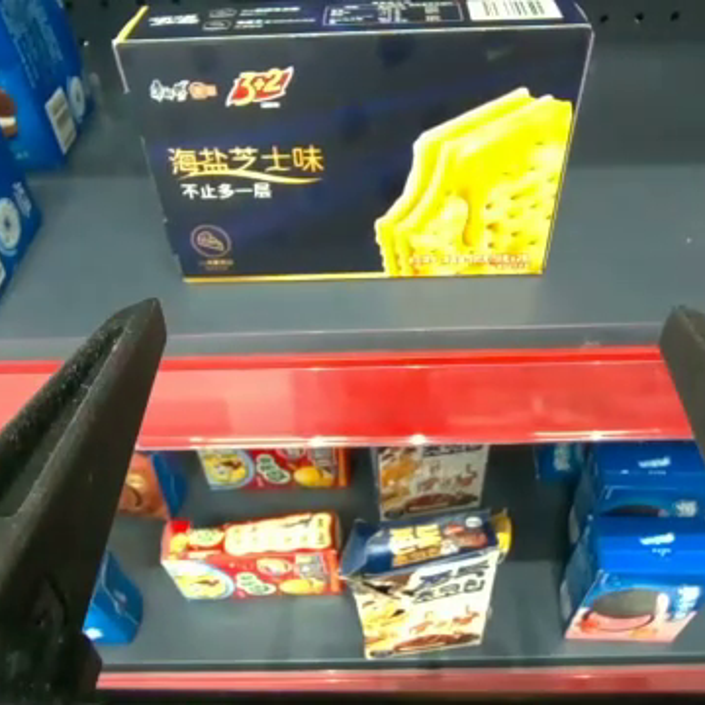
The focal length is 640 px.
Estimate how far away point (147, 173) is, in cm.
34.4
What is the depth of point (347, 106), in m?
0.226
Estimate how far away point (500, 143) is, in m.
0.232
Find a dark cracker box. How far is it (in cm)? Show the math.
Pixel: (373, 145)
Endpoints: (143, 141), (570, 141)
Size in the image = 570 - 143 = 427 px
Actual size: about 15.7 cm
Depth = focal length * actual size / size in the image = 640 * 15.7 / 427 = 23.5 cm
